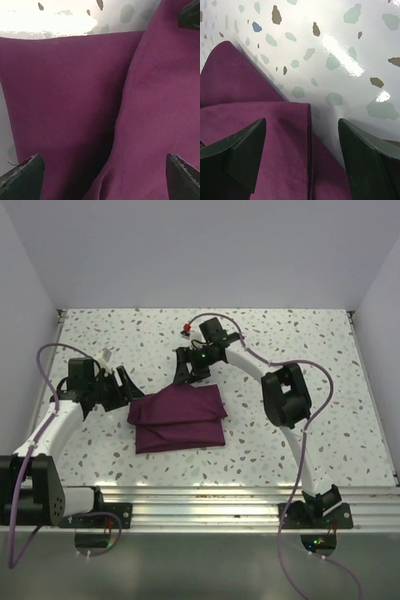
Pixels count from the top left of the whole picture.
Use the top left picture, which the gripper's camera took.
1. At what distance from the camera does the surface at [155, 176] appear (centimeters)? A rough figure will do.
25
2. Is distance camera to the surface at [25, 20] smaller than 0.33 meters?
yes
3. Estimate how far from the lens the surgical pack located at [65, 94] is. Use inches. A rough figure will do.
8
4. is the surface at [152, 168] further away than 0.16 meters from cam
yes
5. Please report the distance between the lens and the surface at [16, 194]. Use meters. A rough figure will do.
0.11
